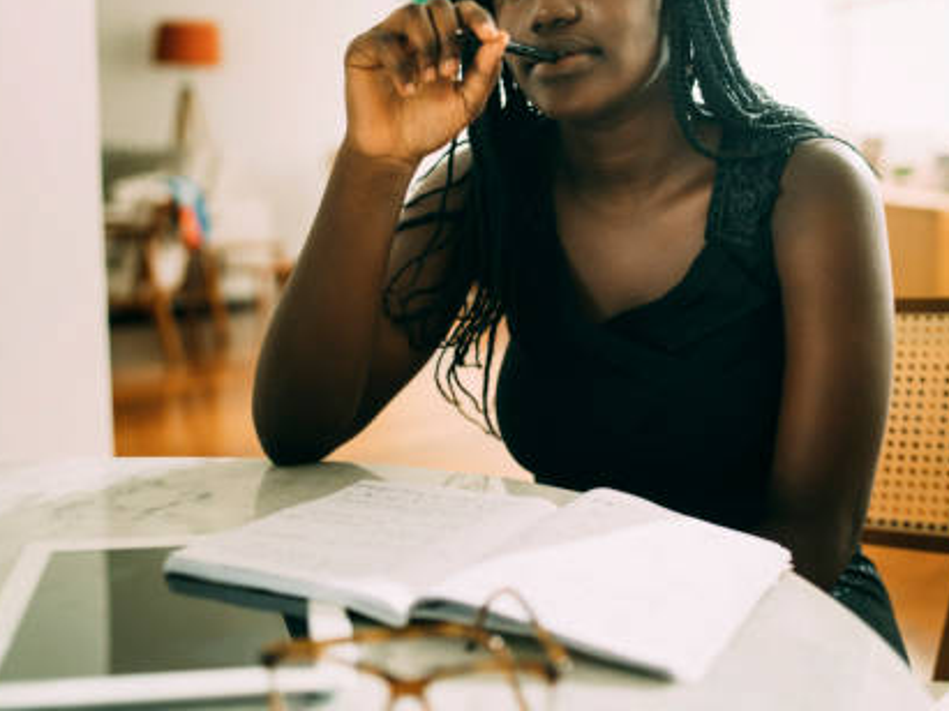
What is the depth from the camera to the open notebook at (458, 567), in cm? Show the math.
Edge pixels: (194, 539), (730, 641)
Real size across the line of sight ≈ 31.2 cm
Apparent size = sqrt((730 - 194)^2 + (641 - 539)^2) = 546 px
Focal length ≈ 980 px
Distance from the camera = focal length * real size / apparent size = 980 * 31.2 / 546 = 56.0 cm
